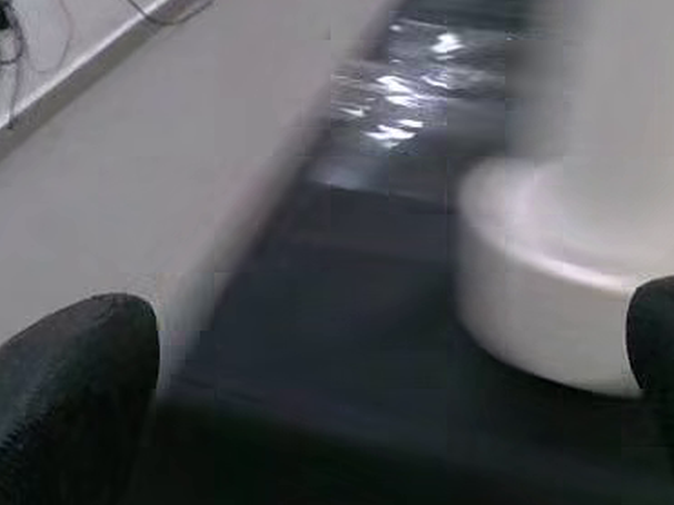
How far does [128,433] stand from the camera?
8.9 cm

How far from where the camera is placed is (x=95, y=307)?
0.093 meters

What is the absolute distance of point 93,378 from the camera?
0.268ft

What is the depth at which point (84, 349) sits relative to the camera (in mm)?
83

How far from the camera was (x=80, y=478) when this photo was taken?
0.248ft

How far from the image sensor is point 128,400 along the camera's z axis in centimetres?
9.0

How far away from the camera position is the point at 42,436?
0.070m
